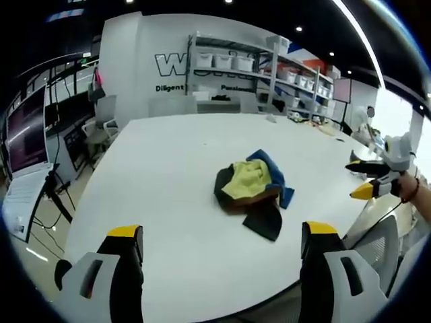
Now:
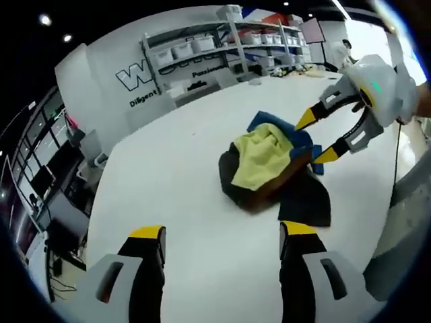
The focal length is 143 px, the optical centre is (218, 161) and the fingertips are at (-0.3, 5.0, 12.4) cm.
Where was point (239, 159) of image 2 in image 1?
[232, 176]
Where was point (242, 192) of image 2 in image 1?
[226, 197]
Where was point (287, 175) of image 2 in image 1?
[258, 199]
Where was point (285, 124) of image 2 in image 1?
[272, 165]
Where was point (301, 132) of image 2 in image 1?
[279, 174]
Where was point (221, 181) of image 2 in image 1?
[215, 185]
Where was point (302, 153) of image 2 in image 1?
[273, 188]
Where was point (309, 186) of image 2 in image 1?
[270, 211]
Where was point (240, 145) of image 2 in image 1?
[236, 168]
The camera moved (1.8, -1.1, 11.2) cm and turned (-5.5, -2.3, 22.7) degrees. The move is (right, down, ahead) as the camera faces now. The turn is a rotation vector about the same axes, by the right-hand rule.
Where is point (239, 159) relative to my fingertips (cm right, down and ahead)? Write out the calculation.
In image 1: (232, 176)
Lens distortion: small
Without the rotation = (232, 176) rotated by (5.5, 2.3, -22.7) degrees = (240, 155)
Shift in y = 155 - 159 = -4 px, too small to triangulate
Estimated depth ~ 26.3 cm
Right of the camera = (x - centre x) * depth / focal length = (239 - 218) * 26.3 / 143 = 3.9 cm
Down from the camera = (y - centre y) * depth / focal length = (159 - 161) * 26.3 / 143 = -0.4 cm
From the fingertips = (right, down, depth) - fingertips = (3.9, -0.4, 26.3) - (-0.3, 5.0, 12.4) = (4.2, -5.4, 13.9) cm
Between the fingers? no
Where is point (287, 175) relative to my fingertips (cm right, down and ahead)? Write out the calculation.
In image 1: (258, 199)
Lens distortion: too large to triangulate
Estimated depth ~ 21.1 cm
Right of the camera ~ 11.2 cm
Down from the camera ~ 2.3 cm
From the fingertips = (right, down, depth) - fingertips = (11.2, 2.3, 21.1) - (-0.3, 5.0, 12.4) = (11.5, -2.7, 8.7) cm
Between the fingers? no
